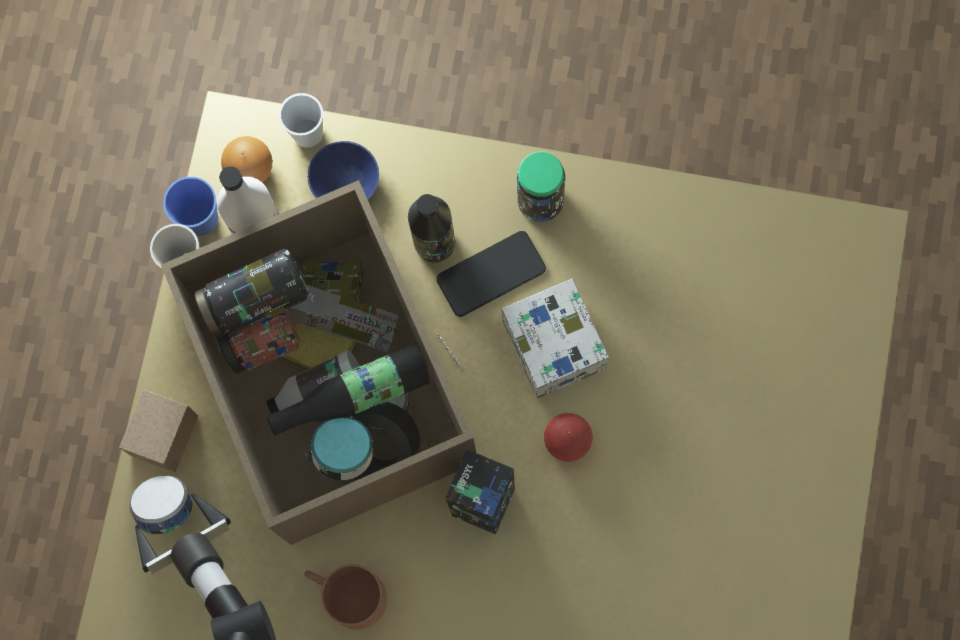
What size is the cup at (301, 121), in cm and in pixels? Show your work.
Physical size: about 7.9 cm
Opposite edges: (301, 93), (301, 145)
Size in pixels = 145 - 93 = 52 px
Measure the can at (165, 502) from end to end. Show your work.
Physical size: about 8.3 cm
Opposite edges: (134, 518), (187, 491)
Size in pixels = sqrt((187 - 134)^2 + (518 - 491)^2) = 59 px
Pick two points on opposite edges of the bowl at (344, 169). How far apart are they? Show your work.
Physical size: about 10.7 cm
Opposite edges: (308, 168), (378, 171)
Size in pixels = sqrt((378 - 308)^2 + (171 - 168)^2) = 70 px
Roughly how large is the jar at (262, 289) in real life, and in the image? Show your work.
Physical size: about 14.9 cm
Opposite edges: (202, 317), (300, 272)
Size in pixels = sqrt((300 - 202)^2 + (317 - 272)^2) = 108 px
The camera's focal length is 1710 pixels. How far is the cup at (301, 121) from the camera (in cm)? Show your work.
Depth = focal length * physical size / size in pixels = 1710 * 7.9 / 52 = 259.8 cm
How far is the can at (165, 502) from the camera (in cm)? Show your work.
Depth = focal length * physical size / size in pixels = 1710 * 8.3 / 59 = 240.6 cm
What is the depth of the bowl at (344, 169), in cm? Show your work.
Depth = focal length * physical size / size in pixels = 1710 * 10.7 / 70 = 261.4 cm
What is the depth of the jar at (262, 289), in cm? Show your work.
Depth = focal length * physical size / size in pixels = 1710 * 14.9 / 108 = 235.9 cm
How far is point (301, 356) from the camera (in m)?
2.533
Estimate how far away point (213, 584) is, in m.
2.313
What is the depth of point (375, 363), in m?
2.420
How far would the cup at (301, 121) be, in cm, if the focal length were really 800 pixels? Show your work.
Depth = focal length * physical size / size in pixels = 800 * 7.9 / 52 = 121.5 cm
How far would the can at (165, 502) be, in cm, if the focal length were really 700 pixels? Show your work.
Depth = focal length * physical size / size in pixels = 700 * 8.3 / 59 = 98.5 cm
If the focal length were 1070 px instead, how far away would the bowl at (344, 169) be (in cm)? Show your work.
Depth = focal length * physical size / size in pixels = 1070 * 10.7 / 70 = 163.6 cm
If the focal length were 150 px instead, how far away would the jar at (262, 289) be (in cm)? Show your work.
Depth = focal length * physical size / size in pixels = 150 * 14.9 / 108 = 20.7 cm
